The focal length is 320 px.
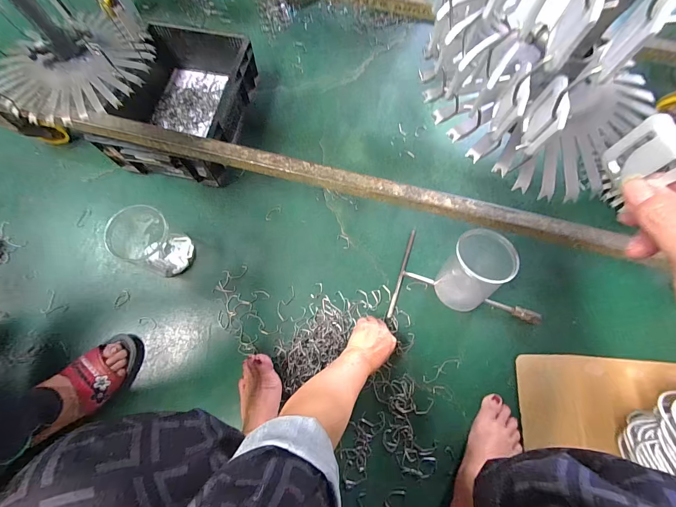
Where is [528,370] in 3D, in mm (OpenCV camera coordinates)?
(359, 221, 594)

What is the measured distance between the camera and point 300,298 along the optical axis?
0.635 m

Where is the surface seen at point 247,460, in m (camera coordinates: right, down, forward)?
(-0.068, 0.155, 0.236)

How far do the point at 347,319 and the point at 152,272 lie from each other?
1.316 ft

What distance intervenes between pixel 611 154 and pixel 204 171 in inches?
26.54

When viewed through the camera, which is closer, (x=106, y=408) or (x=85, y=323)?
(x=106, y=408)

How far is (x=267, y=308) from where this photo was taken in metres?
0.628

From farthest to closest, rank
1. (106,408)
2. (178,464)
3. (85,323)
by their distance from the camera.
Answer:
(85,323) > (106,408) > (178,464)

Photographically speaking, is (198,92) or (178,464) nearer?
(178,464)

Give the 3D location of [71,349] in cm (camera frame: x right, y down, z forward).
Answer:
(-51.4, 18.6, 60.9)

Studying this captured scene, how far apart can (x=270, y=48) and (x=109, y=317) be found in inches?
30.24

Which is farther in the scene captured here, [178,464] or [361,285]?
[361,285]

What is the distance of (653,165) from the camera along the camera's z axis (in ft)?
0.550

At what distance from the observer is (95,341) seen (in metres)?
0.610

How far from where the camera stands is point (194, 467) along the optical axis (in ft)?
0.819

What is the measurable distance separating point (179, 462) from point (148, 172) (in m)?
0.667

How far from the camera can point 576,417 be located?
0.581 m

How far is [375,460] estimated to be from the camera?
55.0cm

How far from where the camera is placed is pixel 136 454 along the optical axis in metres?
0.224

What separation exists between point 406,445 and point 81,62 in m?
0.779

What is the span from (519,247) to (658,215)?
52.1 cm

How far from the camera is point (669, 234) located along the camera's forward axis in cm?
15.4

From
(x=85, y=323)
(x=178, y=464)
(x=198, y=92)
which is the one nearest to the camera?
(x=178, y=464)
